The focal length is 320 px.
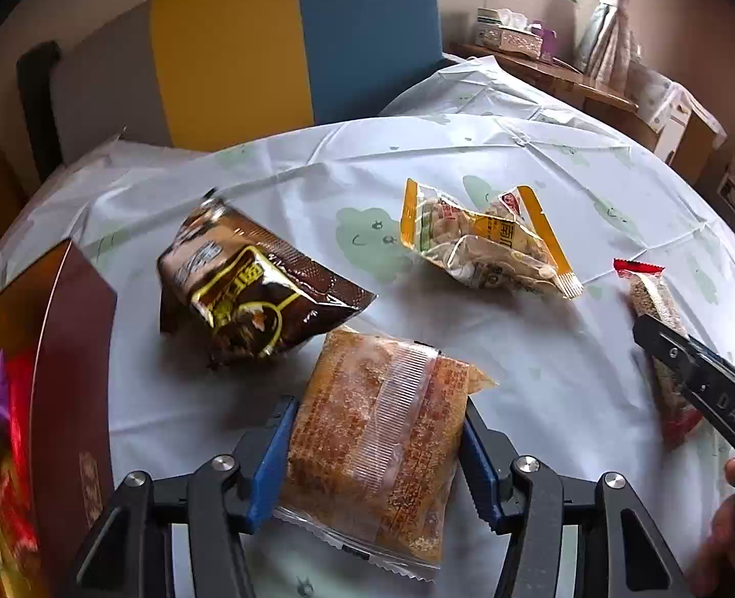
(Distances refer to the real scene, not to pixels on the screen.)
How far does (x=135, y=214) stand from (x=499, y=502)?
30.9 cm

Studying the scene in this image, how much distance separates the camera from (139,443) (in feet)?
0.35

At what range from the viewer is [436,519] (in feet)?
0.27

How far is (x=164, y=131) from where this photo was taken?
60.3cm

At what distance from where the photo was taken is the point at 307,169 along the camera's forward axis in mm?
234

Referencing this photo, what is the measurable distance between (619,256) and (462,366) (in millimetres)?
186

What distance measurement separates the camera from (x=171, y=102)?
56.3cm

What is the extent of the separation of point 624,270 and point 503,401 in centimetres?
13.8

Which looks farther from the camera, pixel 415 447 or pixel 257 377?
pixel 257 377

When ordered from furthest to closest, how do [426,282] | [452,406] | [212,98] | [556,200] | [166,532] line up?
[212,98]
[556,200]
[426,282]
[452,406]
[166,532]

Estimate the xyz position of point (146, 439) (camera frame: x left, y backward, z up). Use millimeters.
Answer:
(104, -109, -64)

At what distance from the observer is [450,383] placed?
0.10 m

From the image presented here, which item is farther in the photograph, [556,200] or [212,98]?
[212,98]

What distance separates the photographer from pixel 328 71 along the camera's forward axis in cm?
64.0

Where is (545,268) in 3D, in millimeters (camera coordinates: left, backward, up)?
(-96, -150, 18)

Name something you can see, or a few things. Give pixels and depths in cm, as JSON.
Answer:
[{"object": "worktop", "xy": [555, 371], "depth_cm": 13.2}]

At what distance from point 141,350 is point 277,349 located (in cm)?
9.5

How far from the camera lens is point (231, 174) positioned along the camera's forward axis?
0.783ft
